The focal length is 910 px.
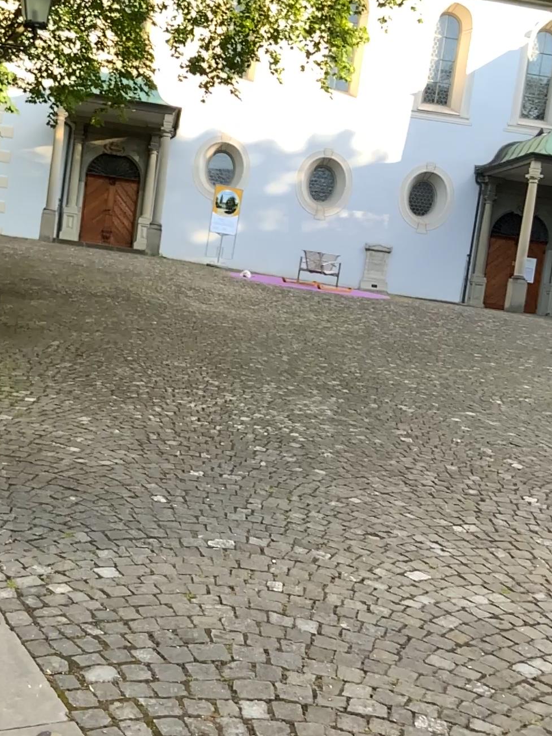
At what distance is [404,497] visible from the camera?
476 centimetres

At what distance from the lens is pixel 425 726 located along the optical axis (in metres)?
2.35

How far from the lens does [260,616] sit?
2.90 metres

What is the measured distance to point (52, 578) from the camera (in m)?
2.95

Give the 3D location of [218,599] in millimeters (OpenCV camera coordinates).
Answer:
(-190, 754, 2988)

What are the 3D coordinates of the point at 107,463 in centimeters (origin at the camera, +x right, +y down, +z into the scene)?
(-84, 48, 451)

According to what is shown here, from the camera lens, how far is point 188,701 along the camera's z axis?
7.39 feet

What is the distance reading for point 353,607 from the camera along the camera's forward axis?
10.2 feet

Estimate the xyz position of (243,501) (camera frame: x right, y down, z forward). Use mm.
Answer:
(-152, 619, 4227)

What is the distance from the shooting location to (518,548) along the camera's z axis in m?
4.13

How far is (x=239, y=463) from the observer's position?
491cm

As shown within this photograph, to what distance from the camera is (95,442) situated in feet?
15.9
